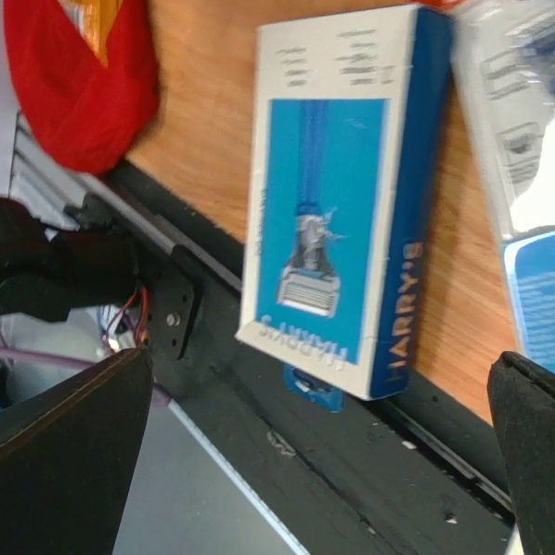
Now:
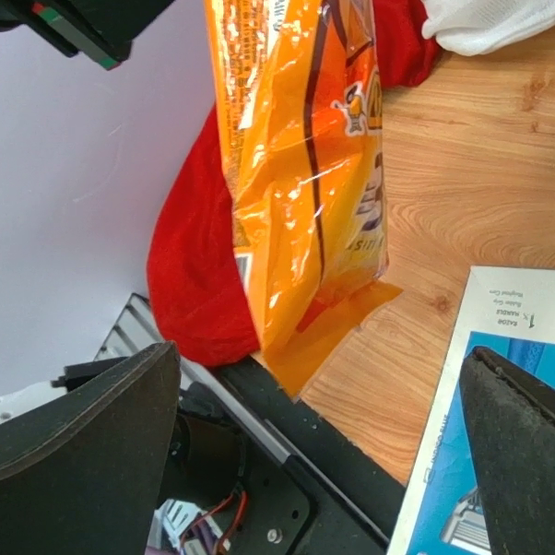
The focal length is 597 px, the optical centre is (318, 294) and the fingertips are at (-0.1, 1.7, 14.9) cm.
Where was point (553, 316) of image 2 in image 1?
[330, 69]
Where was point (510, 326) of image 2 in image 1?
[299, 87]
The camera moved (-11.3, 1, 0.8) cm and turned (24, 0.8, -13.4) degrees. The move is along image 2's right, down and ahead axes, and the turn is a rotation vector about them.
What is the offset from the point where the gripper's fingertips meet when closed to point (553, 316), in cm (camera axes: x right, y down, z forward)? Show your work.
In image 1: (330, 69)
Lens distortion: small
Without the rotation = (330, 69) rotated by (-24, -0.8, 13.4) degrees = (341, 334)
Parallax in x = 341 − 553 = -212 px
Pixels from centre = 341 − 318 = 23 px
Depth = (focal length × move right − pixels from centre × move ahead) / parallax = (597 × (-11.3) − 23 × 0.8) / (-212) = (-6746.1 − 18.4) / (-212) = -6764.5 / (-212) = 31.9 cm
Right of the camera = (x − centre x) × depth / focal length = (553 − 318) × 31.9 / 597 = 12.6 cm
Down from the camera = (y − centre y) × depth / focal length = (316 − 294) × 31.9 / 597 = 1.2 cm
From the fingertips = (right, down, depth) − fingertips = (12.6, 1.2, 31.9) − (-0.1, 1.7, 14.9) = (12.7, -0.5, 17.0) cm
Would the fingertips close on that exact spot? no
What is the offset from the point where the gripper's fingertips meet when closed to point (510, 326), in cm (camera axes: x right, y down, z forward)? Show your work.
In image 1: (299, 87)
Lens distortion: small
Without the rotation = (299, 87) rotated by (-24, -0.8, 13.4) degrees = (309, 343)
Parallax in x = 309 − 510 = -201 px
Pixels from centre = 309 − 318 = -9 px
Depth = (focal length × move right − pixels from centre × move ahead) / parallax = (597 × (-11.3) − (-9) × 0.8) / (-201) = (-6746.1 − (-7.2)) / (-201) = -6738.9 / (-201) = 33.5 cm
Right of the camera = (x − centre x) × depth / focal length = (510 − 318) × 33.5 / 597 = 10.8 cm
Down from the camera = (y − centre y) × depth / focal length = (326 − 294) × 33.5 / 597 = 1.8 cm
From the fingertips = (right, down, depth) − fingertips = (10.8, 1.8, 33.5) − (-0.1, 1.7, 14.9) = (10.9, 0.1, 18.6) cm
Would the fingertips close on that exact spot? no
